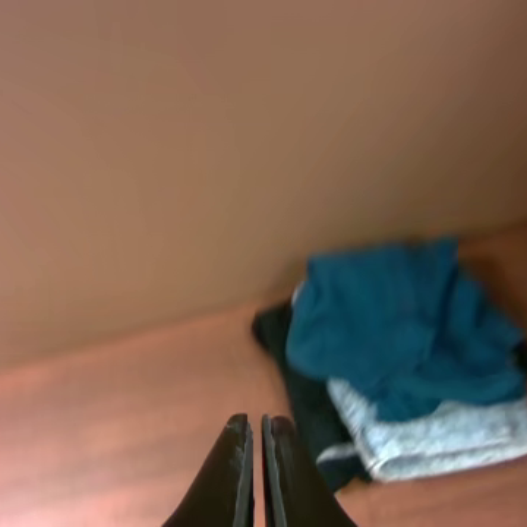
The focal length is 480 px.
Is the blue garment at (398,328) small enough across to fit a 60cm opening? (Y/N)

Y

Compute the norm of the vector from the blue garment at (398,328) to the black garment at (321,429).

15.1cm

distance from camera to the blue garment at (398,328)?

52.5cm

